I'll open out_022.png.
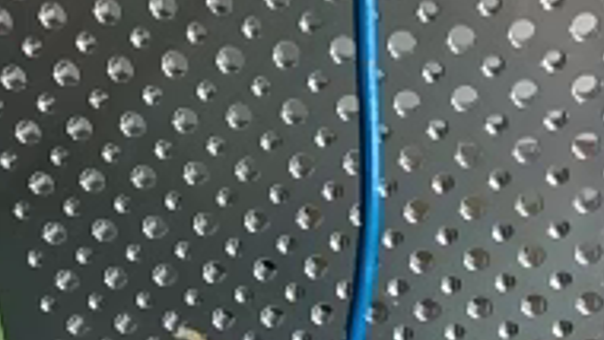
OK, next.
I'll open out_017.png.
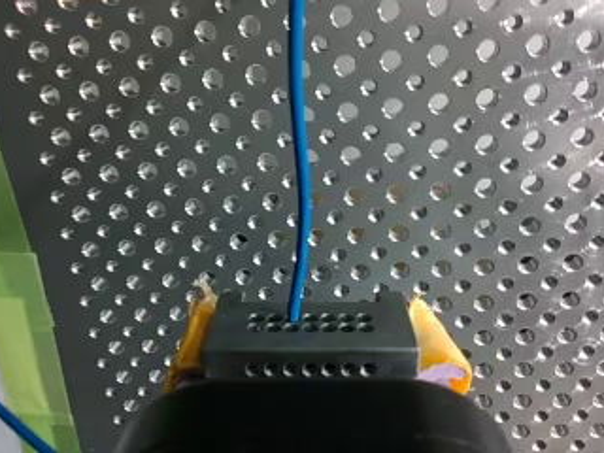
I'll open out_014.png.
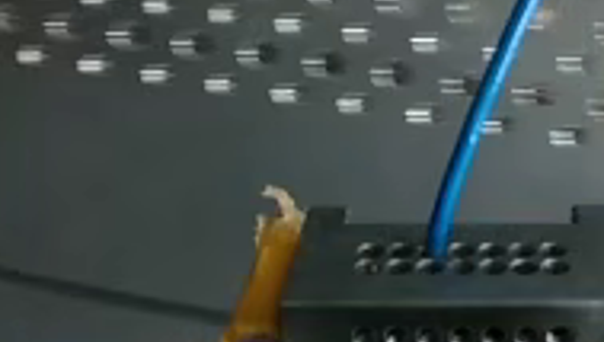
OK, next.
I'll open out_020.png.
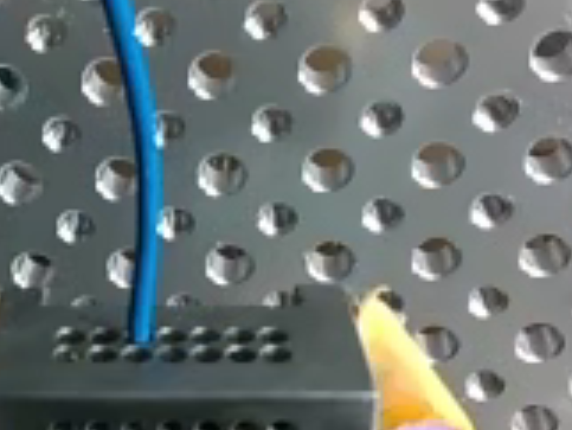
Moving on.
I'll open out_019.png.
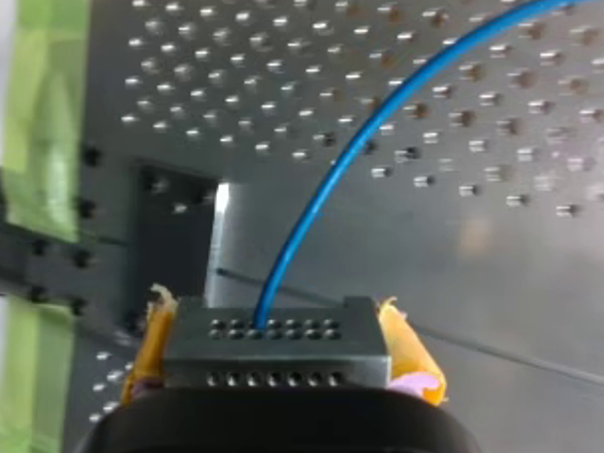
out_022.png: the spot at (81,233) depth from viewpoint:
14.6 inches
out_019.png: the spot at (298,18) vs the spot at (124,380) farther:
the spot at (124,380)
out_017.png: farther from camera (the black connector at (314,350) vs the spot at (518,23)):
the spot at (518,23)
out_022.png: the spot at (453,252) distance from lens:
13.7 inches
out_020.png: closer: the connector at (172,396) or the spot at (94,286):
the connector at (172,396)
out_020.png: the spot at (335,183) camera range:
8.2 inches
